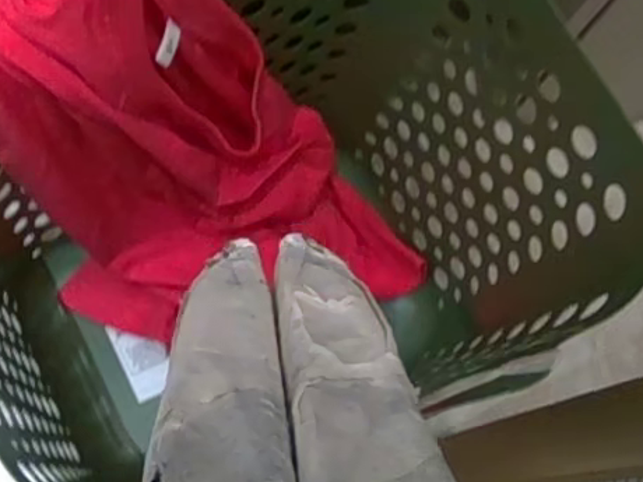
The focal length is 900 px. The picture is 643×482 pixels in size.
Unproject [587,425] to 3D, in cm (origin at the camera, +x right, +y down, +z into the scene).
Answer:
(13.6, 9.6, 49.0)

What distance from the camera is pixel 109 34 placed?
49.1cm

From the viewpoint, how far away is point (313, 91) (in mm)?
725

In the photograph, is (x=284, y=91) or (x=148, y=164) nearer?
(x=148, y=164)

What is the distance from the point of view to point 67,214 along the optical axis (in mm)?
609

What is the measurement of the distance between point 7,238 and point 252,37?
241 mm

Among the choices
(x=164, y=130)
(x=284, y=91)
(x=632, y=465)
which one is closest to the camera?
(x=632, y=465)

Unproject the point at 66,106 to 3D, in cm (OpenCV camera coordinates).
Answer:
(-14.7, -7.7, 51.0)

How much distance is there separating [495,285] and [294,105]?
206mm

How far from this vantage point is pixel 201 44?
0.556m

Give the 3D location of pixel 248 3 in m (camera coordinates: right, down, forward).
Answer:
(-0.048, -0.147, 0.574)

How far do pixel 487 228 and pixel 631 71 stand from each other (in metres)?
0.222

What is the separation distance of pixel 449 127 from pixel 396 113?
6.4 centimetres

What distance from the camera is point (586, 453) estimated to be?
1.618 ft

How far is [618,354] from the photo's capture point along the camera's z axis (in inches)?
33.81

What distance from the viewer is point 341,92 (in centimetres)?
74.0

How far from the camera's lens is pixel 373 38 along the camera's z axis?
677mm

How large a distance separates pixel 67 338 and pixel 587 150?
42.8cm

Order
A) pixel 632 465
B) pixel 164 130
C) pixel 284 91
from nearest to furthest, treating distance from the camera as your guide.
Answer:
1. pixel 632 465
2. pixel 164 130
3. pixel 284 91

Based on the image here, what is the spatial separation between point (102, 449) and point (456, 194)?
342 millimetres

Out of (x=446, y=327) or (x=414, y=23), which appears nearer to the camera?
(x=414, y=23)

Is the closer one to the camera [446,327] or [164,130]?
[164,130]

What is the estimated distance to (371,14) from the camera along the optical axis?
653 millimetres
